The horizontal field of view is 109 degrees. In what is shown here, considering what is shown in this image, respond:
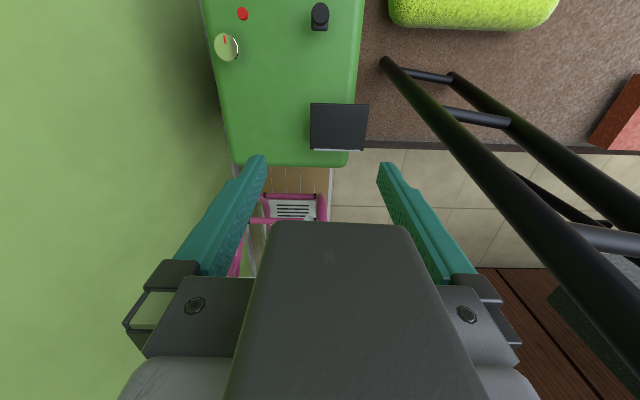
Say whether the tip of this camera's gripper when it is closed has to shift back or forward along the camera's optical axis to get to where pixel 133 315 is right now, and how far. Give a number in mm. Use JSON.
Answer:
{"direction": "back", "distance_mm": 105}

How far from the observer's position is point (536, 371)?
138.9cm

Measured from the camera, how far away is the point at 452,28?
27.54 inches

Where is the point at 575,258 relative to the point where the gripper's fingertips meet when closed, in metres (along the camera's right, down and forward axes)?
(0.237, 0.077, 0.049)

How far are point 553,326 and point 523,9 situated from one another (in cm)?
204.5

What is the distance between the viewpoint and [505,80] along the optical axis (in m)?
0.844

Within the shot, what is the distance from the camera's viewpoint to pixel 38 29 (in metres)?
0.458

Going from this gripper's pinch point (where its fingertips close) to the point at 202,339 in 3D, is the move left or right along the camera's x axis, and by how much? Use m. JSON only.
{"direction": "left", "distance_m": 0.027}

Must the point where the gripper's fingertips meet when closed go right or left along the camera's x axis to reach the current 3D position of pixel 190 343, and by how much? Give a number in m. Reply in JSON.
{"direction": "left", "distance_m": 0.029}

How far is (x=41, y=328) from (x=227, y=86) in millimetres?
681

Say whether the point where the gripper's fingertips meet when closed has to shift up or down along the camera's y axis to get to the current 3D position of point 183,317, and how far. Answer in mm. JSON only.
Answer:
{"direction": "down", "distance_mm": 50}

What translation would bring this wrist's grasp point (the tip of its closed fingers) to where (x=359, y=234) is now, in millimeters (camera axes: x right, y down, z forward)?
(6, 30, -119)

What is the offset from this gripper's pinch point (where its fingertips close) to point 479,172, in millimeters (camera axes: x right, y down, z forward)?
(227, -17, 163)

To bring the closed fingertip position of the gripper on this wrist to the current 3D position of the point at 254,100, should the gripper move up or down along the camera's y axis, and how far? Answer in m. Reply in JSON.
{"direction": "up", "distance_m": 0.262}

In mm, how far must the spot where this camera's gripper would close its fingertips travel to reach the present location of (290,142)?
590

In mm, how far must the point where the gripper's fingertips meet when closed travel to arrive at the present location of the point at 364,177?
1548

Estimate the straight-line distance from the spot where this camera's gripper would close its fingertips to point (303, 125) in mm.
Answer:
572

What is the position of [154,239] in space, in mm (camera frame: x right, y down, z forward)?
(-580, 138, 806)

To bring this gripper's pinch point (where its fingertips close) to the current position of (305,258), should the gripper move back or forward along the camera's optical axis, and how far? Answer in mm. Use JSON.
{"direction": "back", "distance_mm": 125}

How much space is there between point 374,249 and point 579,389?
2230 mm
